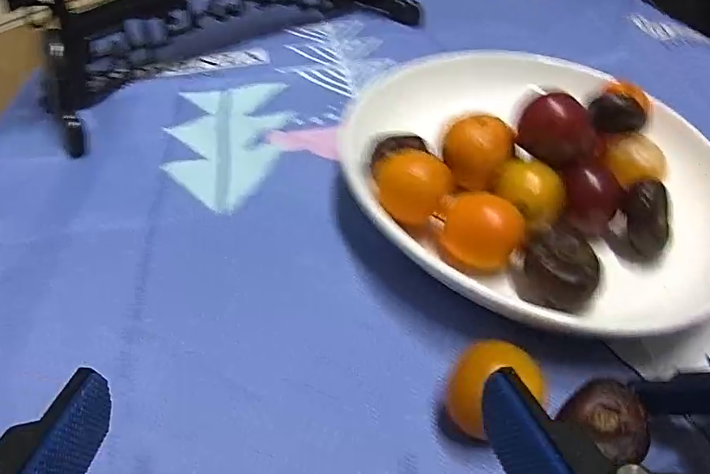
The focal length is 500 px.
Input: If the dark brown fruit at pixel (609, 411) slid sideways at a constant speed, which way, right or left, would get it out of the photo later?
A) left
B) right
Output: A)
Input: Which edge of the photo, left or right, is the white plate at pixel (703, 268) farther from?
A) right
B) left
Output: B)
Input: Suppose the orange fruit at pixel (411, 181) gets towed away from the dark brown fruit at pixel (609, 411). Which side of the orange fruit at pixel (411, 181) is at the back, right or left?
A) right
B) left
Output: A)
